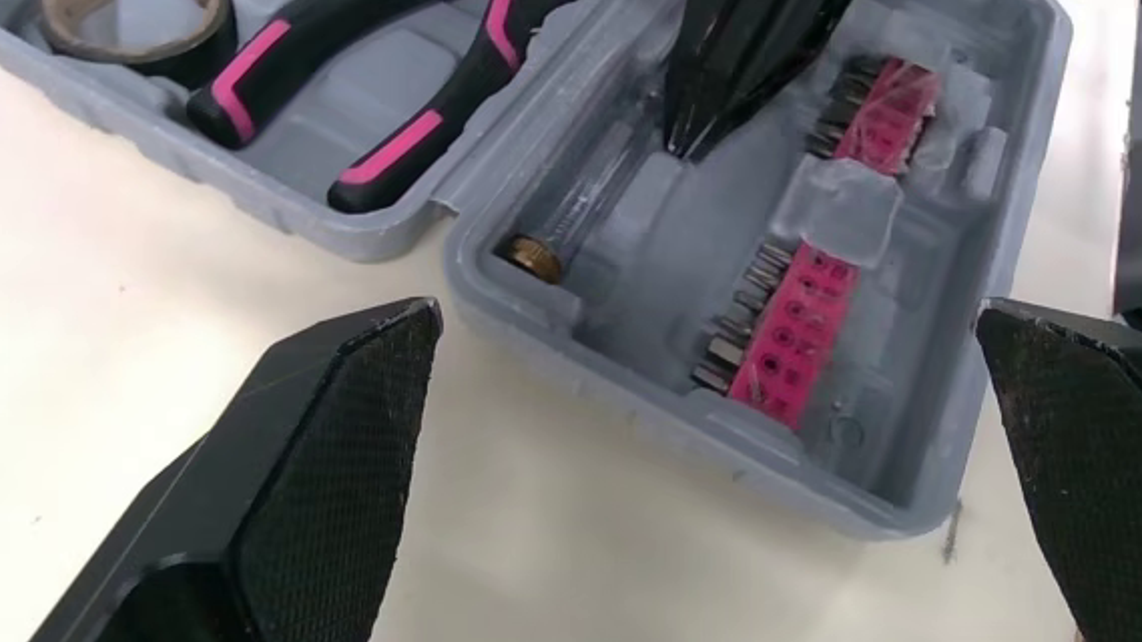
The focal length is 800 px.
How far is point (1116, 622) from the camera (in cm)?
7.3
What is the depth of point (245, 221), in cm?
17.7
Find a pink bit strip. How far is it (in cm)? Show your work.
Location: (416, 133)
Edges: (347, 184), (440, 115)
Size in pixels = √((440 - 347)² + (184 - 115)²) = 116 px
Actual size ≈ 2.7 cm
Depth = focal length × actual size / size in pixels = 800 × 2.7 / 116 = 18.6 cm
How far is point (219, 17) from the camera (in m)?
0.193
